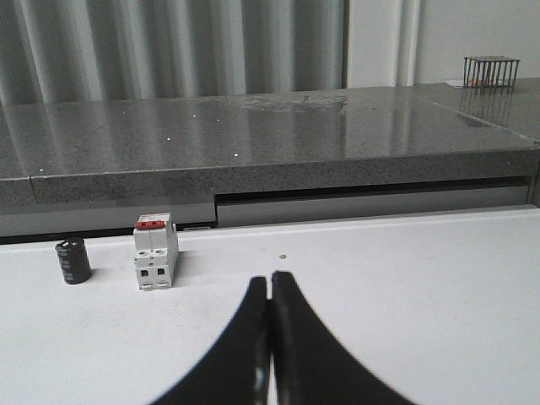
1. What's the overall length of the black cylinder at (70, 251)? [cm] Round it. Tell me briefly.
It's about 5 centimetres long.
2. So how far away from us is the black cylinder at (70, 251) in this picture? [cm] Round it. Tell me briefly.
47 centimetres.
